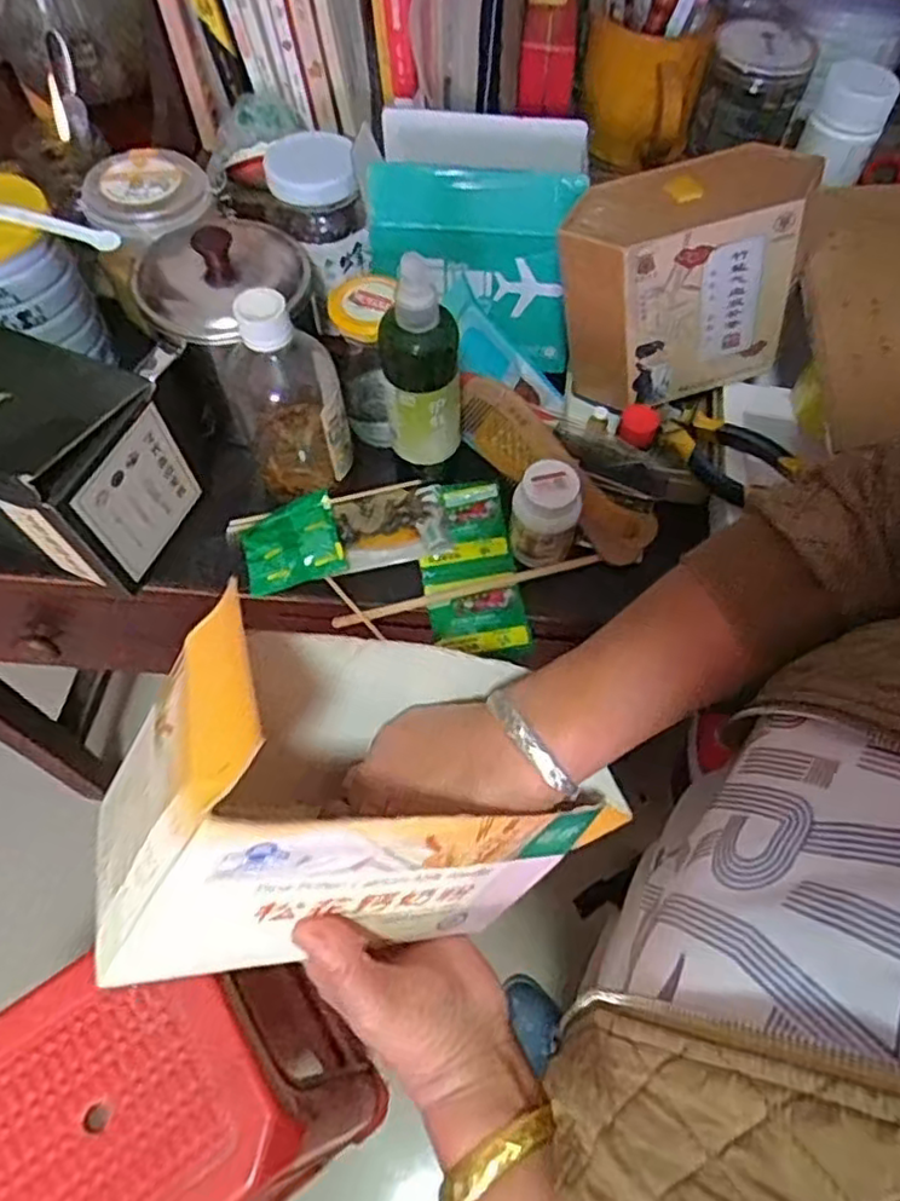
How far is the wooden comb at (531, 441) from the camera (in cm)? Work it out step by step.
Endpoints: (462, 392), (643, 555)
Physical span ≈ 19.0 cm
Span in pixels = √((643 − 462)² + (555 − 392)²) = 244 px
Focal length ≈ 750 px
Distance from the camera = focal length × physical span ÷ span in pixels = 750 × 19.0 ÷ 244 = 58.4 cm
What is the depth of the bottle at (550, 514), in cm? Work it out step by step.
Endpoints: (545, 459), (545, 567)
Physical span ≈ 7.8 cm
Span in pixels = 567 − 459 = 108 px
Distance from the camera = focal length × physical span ÷ span in pixels = 750 × 7.8 ÷ 108 = 54.2 cm
